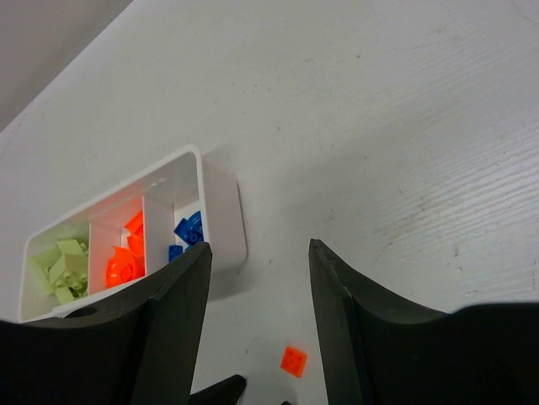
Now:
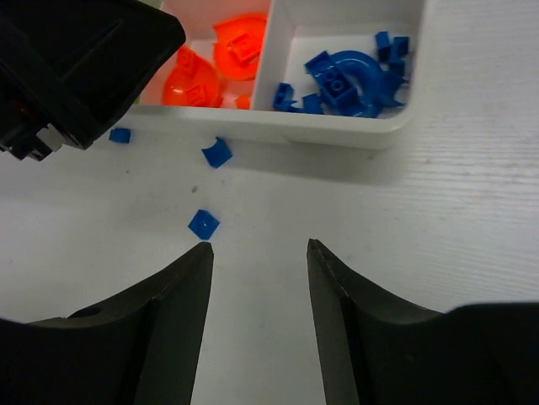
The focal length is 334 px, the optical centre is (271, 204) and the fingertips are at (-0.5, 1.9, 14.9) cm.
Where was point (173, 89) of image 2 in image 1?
[111, 274]
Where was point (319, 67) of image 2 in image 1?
[182, 229]
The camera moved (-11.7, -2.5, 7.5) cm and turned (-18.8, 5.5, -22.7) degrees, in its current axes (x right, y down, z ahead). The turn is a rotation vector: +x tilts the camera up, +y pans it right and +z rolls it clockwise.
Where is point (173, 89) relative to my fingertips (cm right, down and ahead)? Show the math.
Same point in image 1: (111, 274)
Lens distortion: small
Without the rotation = (111, 274) rotated by (18.8, -5.5, 22.7) degrees = (73, 88)
Parallax in x = 73 − 173 = -100 px
Pixels from centre = 73 − 271 = -198 px
Depth = (focal length × move right − pixels from centre × move ahead) / parallax = (334 × (-11.7) − (-198) × 7.5) / (-100) = (-3907.8 − (-1485)) / (-100) = -2422.8 / (-100) = 24.2 cm
Right of the camera = (x − centre x) × depth / focal length = (173 − 271) × 24.2 / 334 = -7.1 cm
Down from the camera = (y − centre y) × depth / focal length = (89 − 204) × 24.2 / 334 = -8.3 cm
From the fingertips = (right, down, depth) − fingertips = (-7.1, -8.3, 24.2) − (-0.5, 1.9, 14.9) = (-6.6, -10.2, 9.3) cm
Between the fingers? no
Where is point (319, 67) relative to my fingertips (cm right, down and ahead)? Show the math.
Same point in image 1: (182, 229)
Lens distortion: small
Without the rotation = (182, 229) rotated by (18.8, -5.5, 22.7) degrees = (162, 73)
Parallax in x = 162 − 319 = -157 px
Pixels from centre = 162 − 271 = -109 px
Depth = (focal length × move right − pixels from centre × move ahead) / parallax = (334 × (-11.7) − (-109) × 7.5) / (-157) = (-3907.8 − (-817.5)) / (-157) = -3090.3 / (-157) = 19.7 cm
Right of the camera = (x − centre x) × depth / focal length = (319 − 271) × 19.7 / 334 = 2.8 cm
Down from the camera = (y − centre y) × depth / focal length = (67 − 204) × 19.7 / 334 = -8.1 cm
From the fingertips = (right, down, depth) − fingertips = (2.8, -8.1, 19.7) − (-0.5, 1.9, 14.9) = (3.3, -10.0, 4.8) cm
Between the fingers? no
